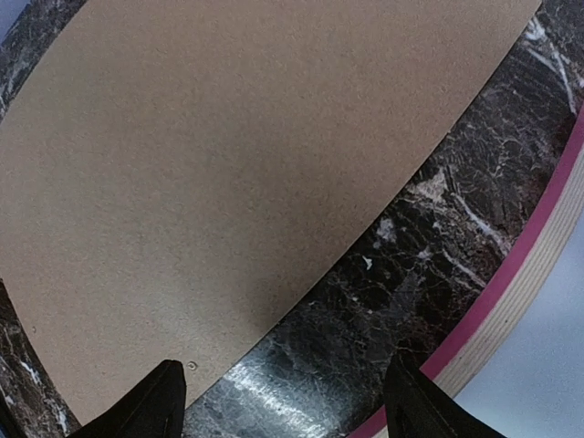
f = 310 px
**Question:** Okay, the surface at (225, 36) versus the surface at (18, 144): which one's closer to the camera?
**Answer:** Looks like the surface at (225, 36).

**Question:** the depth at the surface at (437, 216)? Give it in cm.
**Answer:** Estimated at 12.4 centimeters.

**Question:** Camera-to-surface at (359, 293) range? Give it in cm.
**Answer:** Roughly 12.8 centimeters from the viewpoint.

